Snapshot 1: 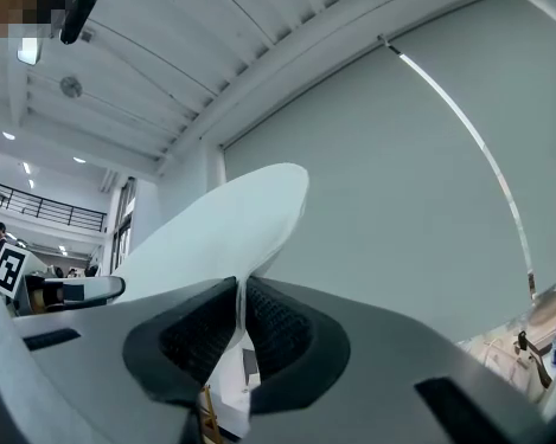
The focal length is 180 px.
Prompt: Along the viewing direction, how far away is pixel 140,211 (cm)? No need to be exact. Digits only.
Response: 224

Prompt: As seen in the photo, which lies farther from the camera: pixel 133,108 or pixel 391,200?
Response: pixel 133,108

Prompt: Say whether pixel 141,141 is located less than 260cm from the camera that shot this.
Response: Yes

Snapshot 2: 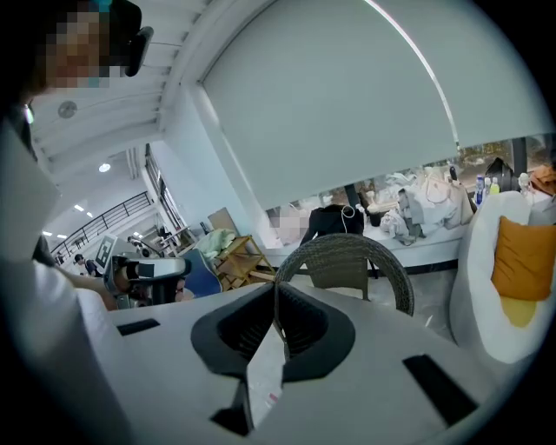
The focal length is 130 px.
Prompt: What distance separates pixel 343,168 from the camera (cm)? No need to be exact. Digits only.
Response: 81

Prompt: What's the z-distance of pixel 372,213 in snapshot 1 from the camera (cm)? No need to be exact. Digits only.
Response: 88

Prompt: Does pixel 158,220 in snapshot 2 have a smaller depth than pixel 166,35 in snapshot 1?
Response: No

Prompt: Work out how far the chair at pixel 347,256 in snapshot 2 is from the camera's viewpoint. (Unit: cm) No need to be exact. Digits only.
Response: 48

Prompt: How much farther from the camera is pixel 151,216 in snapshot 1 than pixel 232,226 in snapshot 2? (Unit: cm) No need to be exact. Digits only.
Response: 43

